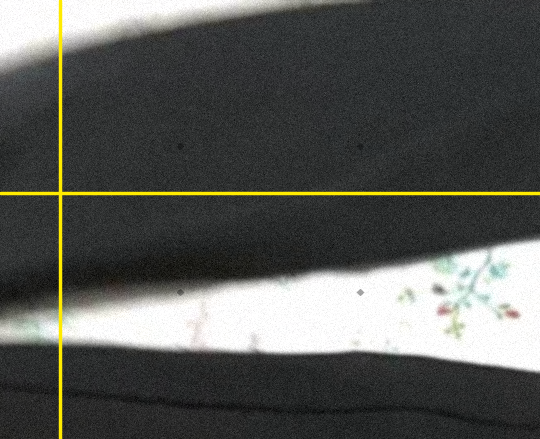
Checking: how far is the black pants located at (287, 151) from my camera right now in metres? Approximately 0.248 m
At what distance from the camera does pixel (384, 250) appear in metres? Approximately 0.206 m
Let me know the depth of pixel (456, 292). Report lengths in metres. Approximately 0.189 m
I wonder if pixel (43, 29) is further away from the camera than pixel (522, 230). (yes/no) Yes
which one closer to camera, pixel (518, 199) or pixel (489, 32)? Pixel (518, 199)
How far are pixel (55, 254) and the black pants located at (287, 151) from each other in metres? Approximately 0.098 m
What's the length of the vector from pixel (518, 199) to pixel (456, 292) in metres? Approximately 0.049 m
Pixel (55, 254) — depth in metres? Approximately 0.225 m
